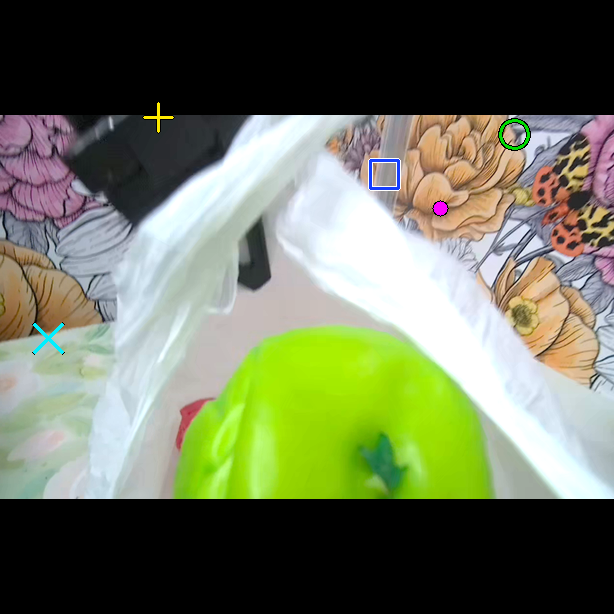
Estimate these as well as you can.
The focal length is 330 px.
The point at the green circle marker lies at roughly 0.562 m from the camera.
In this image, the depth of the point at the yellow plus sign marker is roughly 0.116 m.
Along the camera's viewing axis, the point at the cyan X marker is 0.461 m out.
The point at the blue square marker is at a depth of 0.753 m.
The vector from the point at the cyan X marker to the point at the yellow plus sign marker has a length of 0.474 m.
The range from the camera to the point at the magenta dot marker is 0.684 m.
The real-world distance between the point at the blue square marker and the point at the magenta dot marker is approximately 0.146 m.
